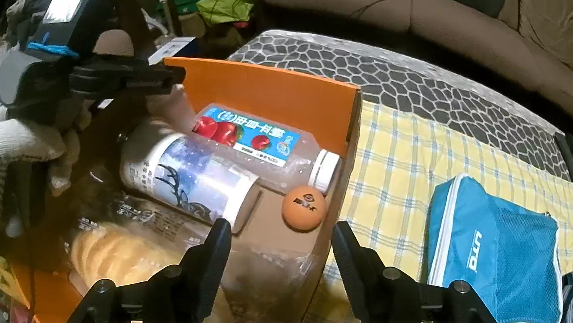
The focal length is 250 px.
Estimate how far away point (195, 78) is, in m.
0.264
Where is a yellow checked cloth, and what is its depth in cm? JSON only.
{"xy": [400, 166], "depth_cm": 25.9}
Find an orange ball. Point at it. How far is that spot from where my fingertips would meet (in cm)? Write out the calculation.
Where the fingertips would meet: pixel (284, 227), depth ~ 12.9 cm
Orange ball: pixel (304, 209), depth ~ 20.0 cm
Forward = object depth - fingertip depth = 20.0 - 12.9 = 7.1 cm
Right of the fingertips ~ 1.7 cm
Down from the fingertips ~ 0.4 cm
Distance = sqrt(forward**2 + right**2 + down**2) = sqrt(7.1**2 + 1.7**2 + 0.4**2) = 7.3 cm
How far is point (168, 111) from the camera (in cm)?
22.6
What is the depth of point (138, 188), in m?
0.198
